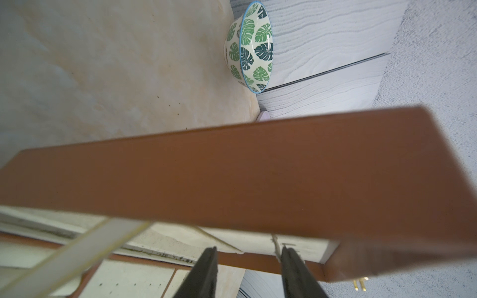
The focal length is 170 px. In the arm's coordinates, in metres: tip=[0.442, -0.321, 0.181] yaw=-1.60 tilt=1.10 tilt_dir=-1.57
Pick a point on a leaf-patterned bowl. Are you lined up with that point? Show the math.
Leaf-patterned bowl: pixel (249, 41)
Going straight down, the gripper lands at: (98, 179)
Gap right in the image ≈ 0.253 m
Gap up in the image ≈ 0.131 m
Image right, in the arm's axes = (cos(yaw), sin(yaw)) = (cos(-1.60), sin(-1.60)) = (-0.029, -1.000)
Image up, in the arm's axes = (-sin(yaw), cos(yaw)) = (1.000, -0.029)
Move = gap right * image right + gap up * image up = 0.253 * (-0.029, -1.000) + 0.131 * (1.000, -0.029) = (0.124, -0.257) m
Goal = tip + move = (0.442, -0.321) + (0.124, -0.257) = (0.566, -0.578) m
Length of the move = sqrt(0.124^2 + (-0.257)^2) = 0.285 m
Lined up (within 0.02 m)? 0.285 >= 0.02, so no
